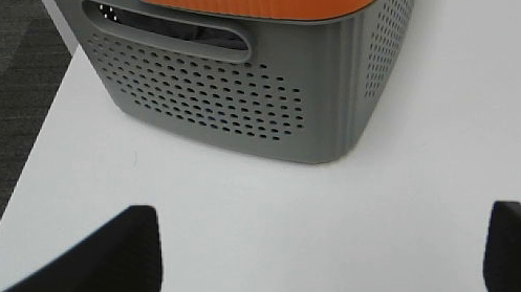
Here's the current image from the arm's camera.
(1) In the camera image, which side of the grey basket seen at column 292, row 95 is the hand on: right or left?
Solution: Right.
(2) Along the gripper's pointing axis, does a displacement of 52 centimeters leave the fingertips short of the plane level with the grey basket seen at column 292, row 95? (Y/N)
Solution: N.
